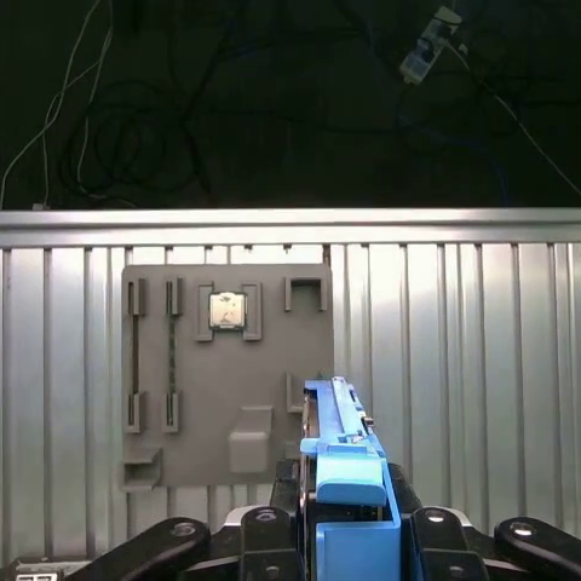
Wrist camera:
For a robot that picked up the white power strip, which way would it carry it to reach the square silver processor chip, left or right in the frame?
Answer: Left.
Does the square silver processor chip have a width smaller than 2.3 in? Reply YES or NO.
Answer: YES.
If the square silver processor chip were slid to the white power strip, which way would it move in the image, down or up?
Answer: Up.
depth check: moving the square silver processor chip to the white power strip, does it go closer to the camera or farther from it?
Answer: Farther.
